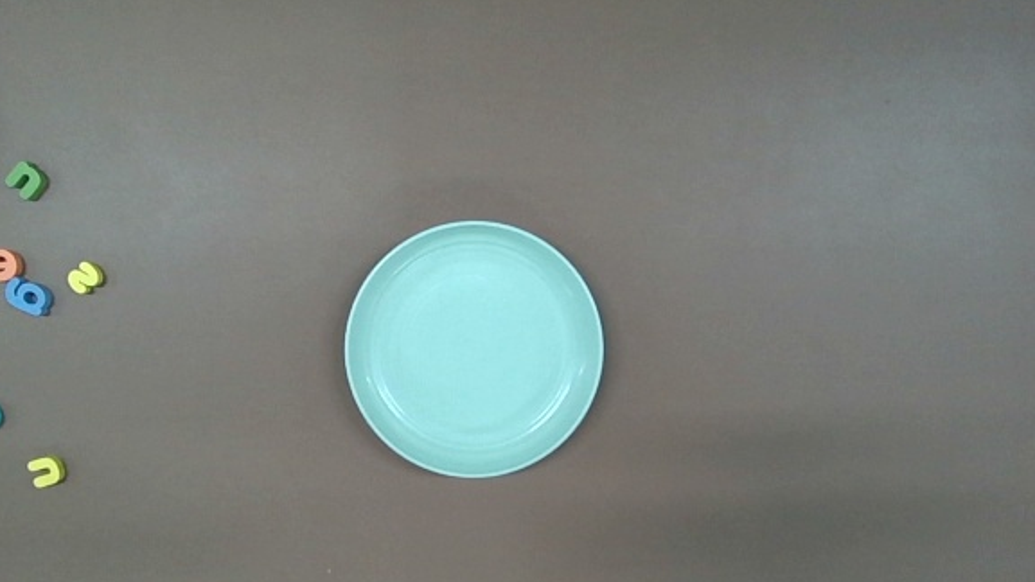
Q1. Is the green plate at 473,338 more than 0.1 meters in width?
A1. Yes.

